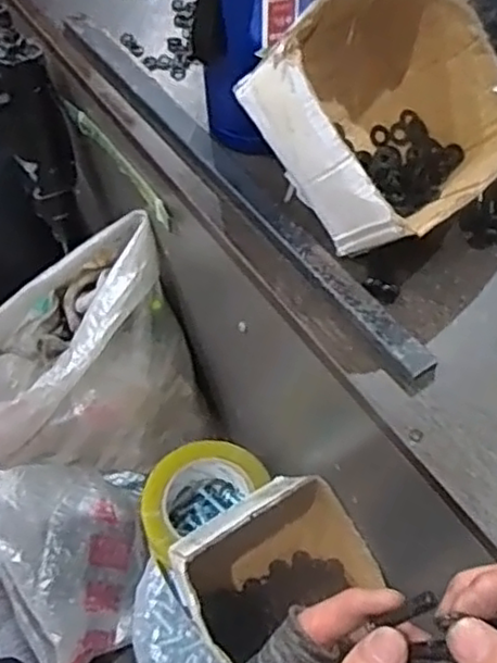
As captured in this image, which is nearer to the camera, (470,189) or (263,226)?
(470,189)

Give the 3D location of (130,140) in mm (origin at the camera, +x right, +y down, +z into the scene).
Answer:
(-93, -152, 588)

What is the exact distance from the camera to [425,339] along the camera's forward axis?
1.452 feet

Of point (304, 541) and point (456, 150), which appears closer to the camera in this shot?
point (456, 150)

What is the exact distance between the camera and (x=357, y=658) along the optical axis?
32.9 centimetres

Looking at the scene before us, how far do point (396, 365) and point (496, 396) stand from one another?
62 mm

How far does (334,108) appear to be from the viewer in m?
0.493

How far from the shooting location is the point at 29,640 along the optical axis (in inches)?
34.00

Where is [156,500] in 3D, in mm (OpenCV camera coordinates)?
(-81, 150, 648)

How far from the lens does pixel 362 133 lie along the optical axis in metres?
0.503

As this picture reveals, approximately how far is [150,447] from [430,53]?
0.467m

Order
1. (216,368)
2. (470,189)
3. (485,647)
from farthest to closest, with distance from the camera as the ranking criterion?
1. (216,368)
2. (470,189)
3. (485,647)

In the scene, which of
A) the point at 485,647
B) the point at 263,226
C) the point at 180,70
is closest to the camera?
the point at 485,647

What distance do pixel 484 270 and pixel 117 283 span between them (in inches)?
12.65

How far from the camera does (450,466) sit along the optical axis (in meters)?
0.393

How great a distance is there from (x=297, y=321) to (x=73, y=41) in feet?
1.130

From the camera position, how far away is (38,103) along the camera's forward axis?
0.657 m

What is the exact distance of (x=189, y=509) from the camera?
2.245 feet

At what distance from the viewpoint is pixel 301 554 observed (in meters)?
0.618

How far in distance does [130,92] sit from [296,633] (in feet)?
1.399

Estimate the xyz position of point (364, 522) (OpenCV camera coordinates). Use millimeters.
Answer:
(93, 152, 571)

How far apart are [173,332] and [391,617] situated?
422mm

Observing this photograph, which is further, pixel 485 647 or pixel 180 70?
pixel 180 70
